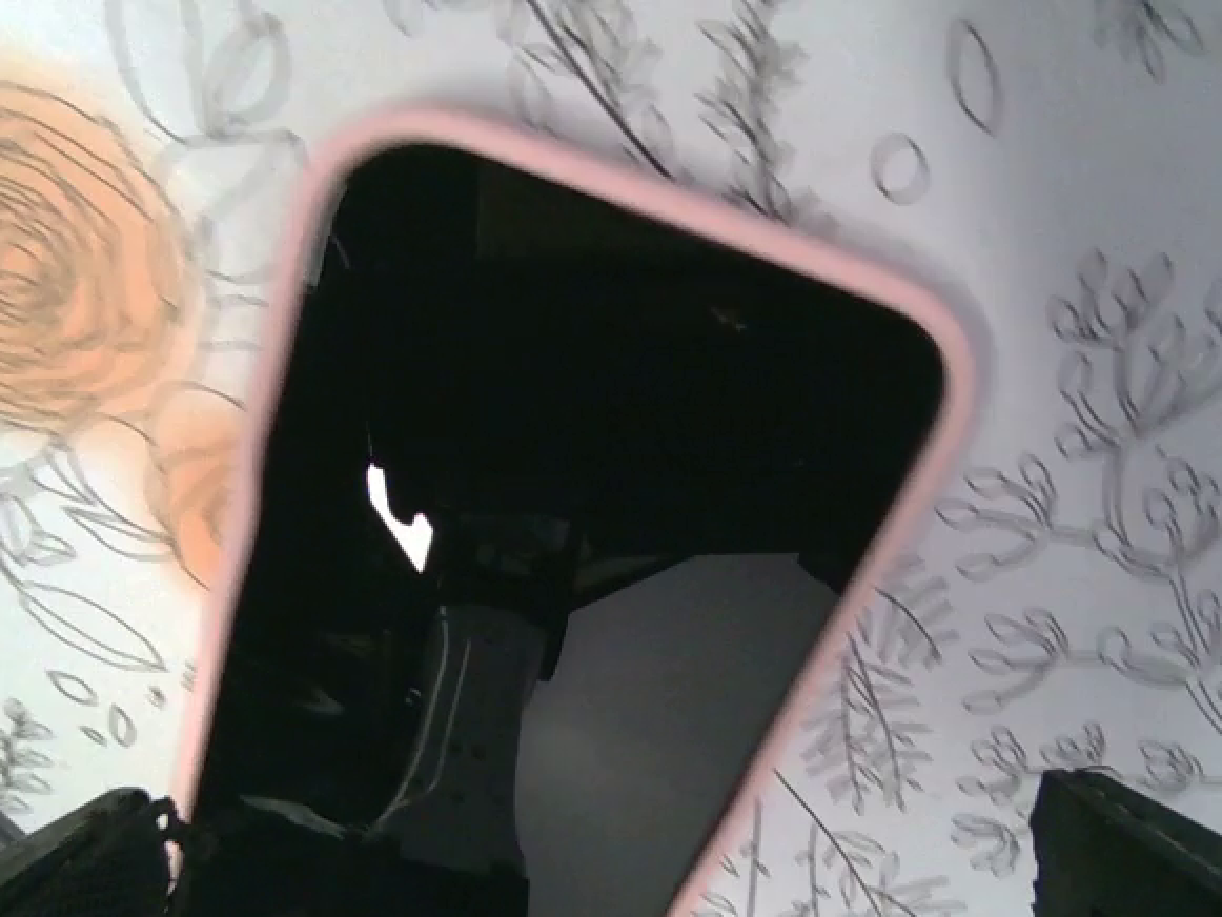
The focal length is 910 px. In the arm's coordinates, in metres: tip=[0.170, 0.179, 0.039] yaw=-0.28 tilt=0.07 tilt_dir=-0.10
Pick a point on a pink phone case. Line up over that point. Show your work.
Pink phone case: at (449, 127)
Where the gripper would land: (597, 654)
Gap right in the picture ≈ -0.015 m
Gap up in the picture ≈ 0.069 m
Picture right, in the arm's axes = (cos(yaw), sin(yaw)) = (cos(-0.28), sin(-0.28)) = (0.961, -0.276)
Picture up, in the arm's axes = (-sin(yaw), cos(yaw)) = (0.276, 0.961)
Move = gap right × picture right + gap up × picture up = -0.015 × (0.961, -0.276) + 0.069 × (0.276, 0.961) = (0.005, 0.070) m
Goal = tip + move = (0.170, 0.179) + (0.005, 0.070) = (0.175, 0.249) m
Length of the move = √(0.005² + 0.070²) = 0.070 m
Already lined up (within 0.02 m)? 0.070 ≥ 0.02, so no
